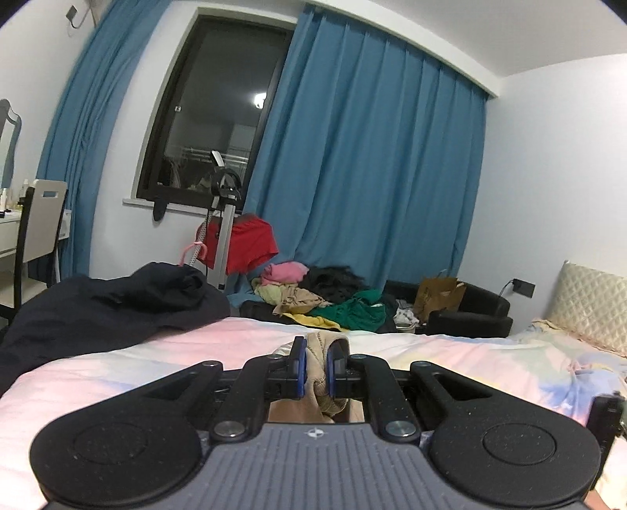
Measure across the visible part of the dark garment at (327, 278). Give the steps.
True size ≈ 28.0 cm
Endpoints: (309, 269), (355, 293)
Size in pixels = sqrt((355 - 309)^2 + (293 - 269)^2) = 52 px
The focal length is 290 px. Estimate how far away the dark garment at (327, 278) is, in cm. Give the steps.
Distance from the camera = focal length * true size / size in pixels = 290 * 28.0 / 52 = 156.2 cm
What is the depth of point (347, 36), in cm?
148.8
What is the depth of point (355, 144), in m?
1.702
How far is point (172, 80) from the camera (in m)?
1.439
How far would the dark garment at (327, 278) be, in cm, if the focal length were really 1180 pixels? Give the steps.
Distance from the camera = focal length * true size / size in pixels = 1180 * 28.0 / 52 = 635.4 cm
